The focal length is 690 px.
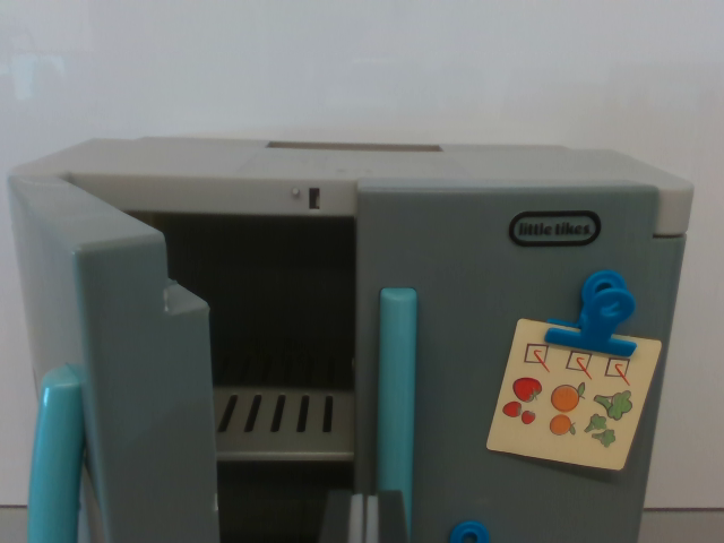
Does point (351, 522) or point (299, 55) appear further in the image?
point (299, 55)

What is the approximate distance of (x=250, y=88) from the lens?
0.48m

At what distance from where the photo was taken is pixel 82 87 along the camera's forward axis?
47.9 cm

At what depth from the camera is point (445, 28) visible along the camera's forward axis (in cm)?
46.0

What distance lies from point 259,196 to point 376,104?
205mm

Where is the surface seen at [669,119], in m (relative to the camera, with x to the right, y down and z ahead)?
(0.206, -0.109, 0.476)

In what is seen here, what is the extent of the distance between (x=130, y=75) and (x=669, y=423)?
481 millimetres

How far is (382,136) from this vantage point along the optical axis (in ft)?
1.59

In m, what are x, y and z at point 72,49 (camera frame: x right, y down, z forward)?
(-0.198, -0.155, 0.470)

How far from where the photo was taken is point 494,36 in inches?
18.15

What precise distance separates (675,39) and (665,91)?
0.03m

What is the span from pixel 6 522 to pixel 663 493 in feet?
1.89

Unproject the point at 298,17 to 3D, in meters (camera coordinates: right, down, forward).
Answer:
(-0.046, -0.173, 0.460)

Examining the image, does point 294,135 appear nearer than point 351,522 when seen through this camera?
No

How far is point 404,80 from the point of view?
471 mm

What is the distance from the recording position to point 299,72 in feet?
1.55

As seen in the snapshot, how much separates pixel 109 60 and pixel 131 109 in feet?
0.11

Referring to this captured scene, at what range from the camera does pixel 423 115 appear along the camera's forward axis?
0.48 m

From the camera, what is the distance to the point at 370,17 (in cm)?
45.9

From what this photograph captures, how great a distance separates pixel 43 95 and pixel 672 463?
552mm
